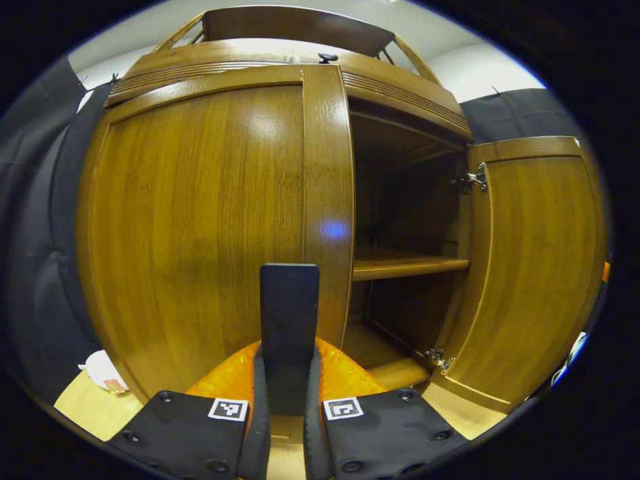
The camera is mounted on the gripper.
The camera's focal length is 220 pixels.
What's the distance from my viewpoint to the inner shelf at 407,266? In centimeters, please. around 26.2cm
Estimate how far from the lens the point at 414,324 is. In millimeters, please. around 439mm
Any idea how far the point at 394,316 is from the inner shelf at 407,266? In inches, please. around 12.9in
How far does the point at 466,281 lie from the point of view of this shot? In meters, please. around 0.321m
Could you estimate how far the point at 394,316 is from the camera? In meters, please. around 0.518m
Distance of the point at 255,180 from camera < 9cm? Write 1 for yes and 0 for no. 0
